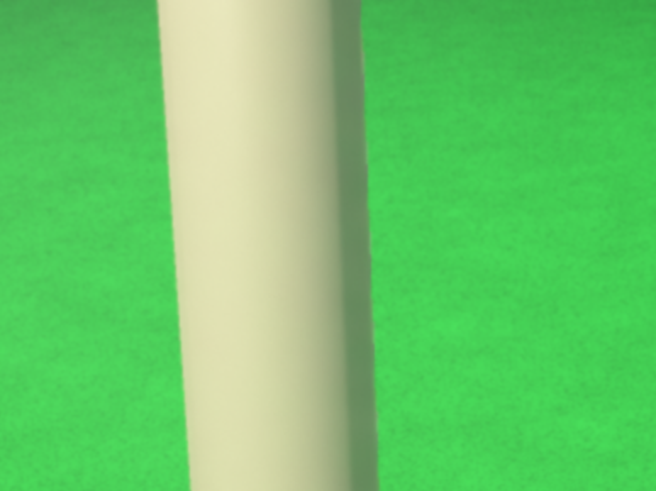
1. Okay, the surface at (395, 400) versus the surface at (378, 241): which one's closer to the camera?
the surface at (395, 400)
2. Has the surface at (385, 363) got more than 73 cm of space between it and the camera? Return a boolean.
true
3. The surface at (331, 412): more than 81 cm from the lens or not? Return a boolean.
false
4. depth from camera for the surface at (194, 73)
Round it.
53 cm
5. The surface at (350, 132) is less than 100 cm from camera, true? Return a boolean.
true
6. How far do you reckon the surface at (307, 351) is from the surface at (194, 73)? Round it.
9 cm
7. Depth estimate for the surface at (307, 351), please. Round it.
54 cm
